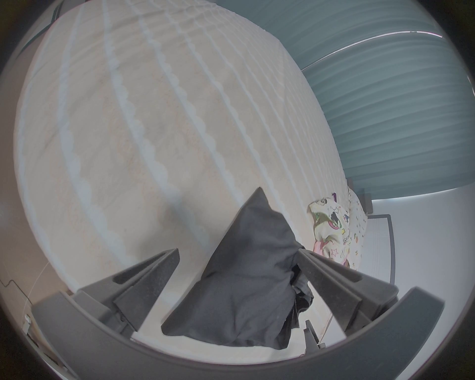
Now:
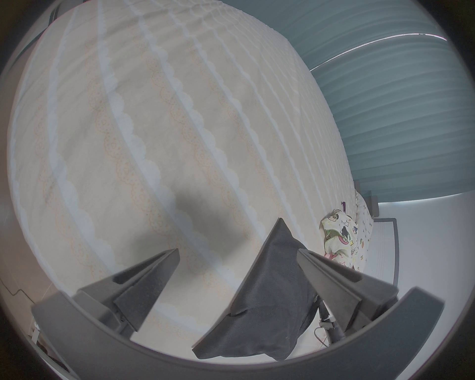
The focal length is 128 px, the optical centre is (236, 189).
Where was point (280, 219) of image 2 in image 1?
[259, 188]
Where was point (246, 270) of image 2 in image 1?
[221, 233]
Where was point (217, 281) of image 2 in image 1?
[189, 239]
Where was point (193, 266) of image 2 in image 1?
[165, 215]
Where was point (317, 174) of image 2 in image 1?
[303, 158]
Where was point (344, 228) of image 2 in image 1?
[334, 213]
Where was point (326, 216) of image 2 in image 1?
[314, 201]
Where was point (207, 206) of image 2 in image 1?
[183, 161]
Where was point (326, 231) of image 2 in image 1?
[314, 216]
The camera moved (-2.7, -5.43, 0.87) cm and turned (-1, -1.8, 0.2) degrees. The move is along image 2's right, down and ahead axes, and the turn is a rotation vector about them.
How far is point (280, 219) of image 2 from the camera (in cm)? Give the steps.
Match in image 1: (259, 188)
Lens distortion: small
Without the rotation = (259, 188) rotated by (1, 1.8, -0.2) degrees = (263, 186)
Parallax in y = 186 - 219 = -33 px
Pixels from centre = 186 - 189 = -3 px
Depth = (focal length * move down - pixels from centre * move ahead) / parallax = (128 * (-5.43) - (-3) * 0.87) / (-33) = (-695.04 - (-2.61)) / (-33) = -692.43 / (-33) = 21.0 cm
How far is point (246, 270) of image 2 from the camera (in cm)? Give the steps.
Match in image 1: (221, 233)
Lens distortion: too large to triangulate
Estimated depth ≈ 15.8 cm
